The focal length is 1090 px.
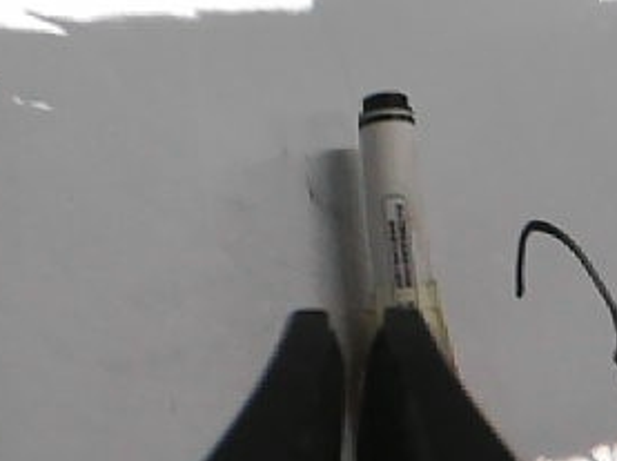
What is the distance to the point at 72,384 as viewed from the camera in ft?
0.848

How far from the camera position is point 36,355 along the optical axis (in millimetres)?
256

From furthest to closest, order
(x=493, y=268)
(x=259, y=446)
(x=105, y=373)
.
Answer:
(x=493, y=268) > (x=105, y=373) > (x=259, y=446)

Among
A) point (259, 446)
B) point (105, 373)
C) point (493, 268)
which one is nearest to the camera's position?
point (259, 446)

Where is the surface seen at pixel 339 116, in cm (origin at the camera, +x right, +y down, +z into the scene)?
(0.9, -3.2, 30.6)

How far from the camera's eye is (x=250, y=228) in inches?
11.24

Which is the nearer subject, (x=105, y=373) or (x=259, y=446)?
(x=259, y=446)

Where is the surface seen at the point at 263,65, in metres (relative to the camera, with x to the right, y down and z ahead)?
(-0.012, -0.045, 0.299)

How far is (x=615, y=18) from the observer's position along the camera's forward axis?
0.367 meters

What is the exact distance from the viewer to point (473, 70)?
1.091 feet

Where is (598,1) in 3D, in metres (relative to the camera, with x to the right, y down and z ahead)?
(0.099, -0.078, 0.365)

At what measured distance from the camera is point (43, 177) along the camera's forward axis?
0.265 m

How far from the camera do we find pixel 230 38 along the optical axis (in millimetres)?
296

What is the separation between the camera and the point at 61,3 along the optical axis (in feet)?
0.906

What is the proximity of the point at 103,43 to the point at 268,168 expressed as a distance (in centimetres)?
5.4

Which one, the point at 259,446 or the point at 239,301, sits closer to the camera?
the point at 259,446

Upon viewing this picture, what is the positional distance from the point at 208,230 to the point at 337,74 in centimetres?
6.2

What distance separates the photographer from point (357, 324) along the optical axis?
0.291 meters

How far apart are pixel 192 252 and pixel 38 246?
3.7 cm

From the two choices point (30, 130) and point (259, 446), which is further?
point (30, 130)

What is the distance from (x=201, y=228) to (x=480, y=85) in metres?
0.105

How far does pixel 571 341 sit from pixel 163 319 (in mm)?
124

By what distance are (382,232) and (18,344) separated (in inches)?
3.61
